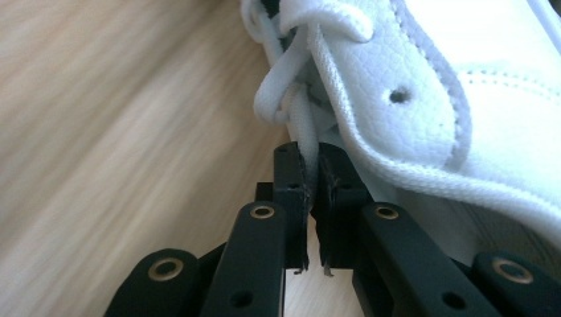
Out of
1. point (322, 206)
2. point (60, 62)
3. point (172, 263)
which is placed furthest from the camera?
point (60, 62)

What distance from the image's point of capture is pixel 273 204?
7.4 centimetres

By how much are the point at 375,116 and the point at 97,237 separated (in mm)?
96

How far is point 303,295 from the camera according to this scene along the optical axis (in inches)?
4.51

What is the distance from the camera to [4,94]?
0.331 feet

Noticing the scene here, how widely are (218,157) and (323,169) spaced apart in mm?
51

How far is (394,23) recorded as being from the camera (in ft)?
0.241

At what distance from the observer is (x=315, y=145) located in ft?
0.320

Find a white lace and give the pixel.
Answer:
[299, 124]

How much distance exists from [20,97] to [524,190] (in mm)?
162

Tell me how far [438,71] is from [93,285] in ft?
0.389

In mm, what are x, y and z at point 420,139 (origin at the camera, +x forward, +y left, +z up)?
(69, -33, 5)

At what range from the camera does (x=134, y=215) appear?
0.102m

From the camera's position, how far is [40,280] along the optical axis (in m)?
0.087

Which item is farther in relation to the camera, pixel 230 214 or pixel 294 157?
pixel 230 214

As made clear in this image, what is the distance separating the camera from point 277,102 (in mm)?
95

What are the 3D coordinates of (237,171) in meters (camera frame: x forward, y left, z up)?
(0.123, 0.018, -0.005)

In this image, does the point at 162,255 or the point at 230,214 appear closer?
the point at 162,255
